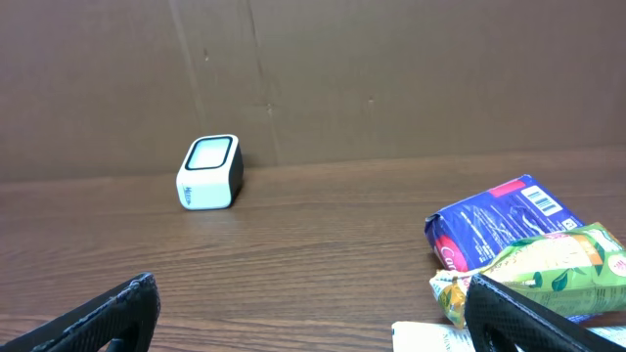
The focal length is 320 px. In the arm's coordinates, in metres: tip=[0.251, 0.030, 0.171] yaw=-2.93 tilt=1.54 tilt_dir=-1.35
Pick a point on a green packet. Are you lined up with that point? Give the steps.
Green packet: pixel (561, 267)
Where the gripper would land, going straight down: below the picture
Offset right in the picture ≈ 0.164 m
Offset up in the picture ≈ 0.100 m
Picture right, in the arm's axes = (cos(yaw), sin(yaw)) = (cos(-2.93), sin(-2.93)) = (-0.978, -0.210)
Picture up, in the arm's axes = (-sin(yaw), cos(yaw)) = (0.210, -0.978)
Move = offset right * picture right + offset up * picture up = 0.164 * (-0.978, -0.210) + 0.100 * (0.210, -0.978) = (-0.139, -0.132) m
Goal = tip + move = (0.251, 0.030) + (-0.139, -0.132) = (0.112, -0.102) m
Length of the move = sqrt((-0.139)^2 + (-0.132)^2) = 0.192 m
Lined up (within 0.02 m)? 0.192 >= 0.02, so no
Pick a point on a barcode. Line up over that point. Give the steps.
Barcode: pixel (546, 204)
Where the gripper would land, going straight down: below the picture
Offset right in the picture ≈ 0.210 m
Offset up in the picture ≈ 0.187 m
Picture right, in the arm's axes = (cos(yaw), sin(yaw)) = (cos(-2.93), sin(-2.93)) = (-0.978, -0.210)
Picture up, in the arm's axes = (-sin(yaw), cos(yaw)) = (0.210, -0.978)
Move = offset right * picture right + offset up * picture up = 0.210 * (-0.978, -0.210) + 0.187 * (0.210, -0.978) = (-0.166, -0.227) m
Goal = tip + move = (0.251, 0.030) + (-0.166, -0.227) = (0.085, -0.197) m
Length of the move = sqrt((-0.166)^2 + (-0.227)^2) = 0.281 m
Lined up before moving (within 0.02 m)? 0.281 >= 0.02, so no
